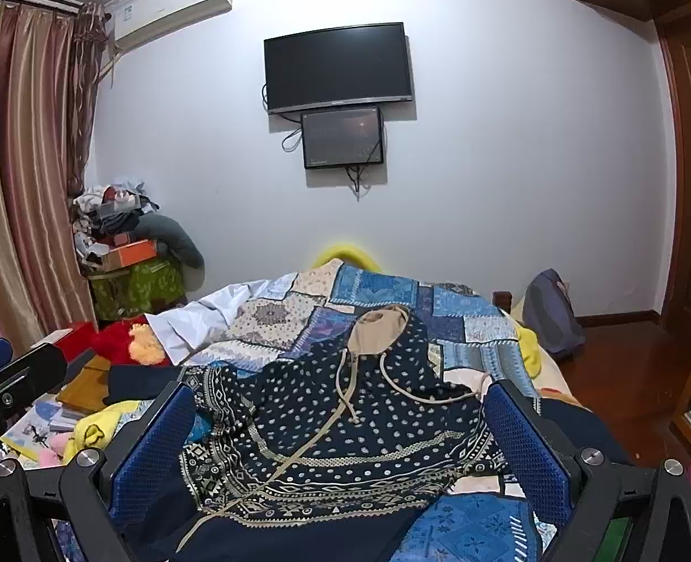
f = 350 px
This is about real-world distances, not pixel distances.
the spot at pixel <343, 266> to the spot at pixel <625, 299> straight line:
6.2 ft
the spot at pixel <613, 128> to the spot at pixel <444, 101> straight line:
3.5 ft
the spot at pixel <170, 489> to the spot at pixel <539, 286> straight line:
5.9 ft
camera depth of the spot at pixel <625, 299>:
5.5 ft
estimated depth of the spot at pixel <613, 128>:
4.6 ft
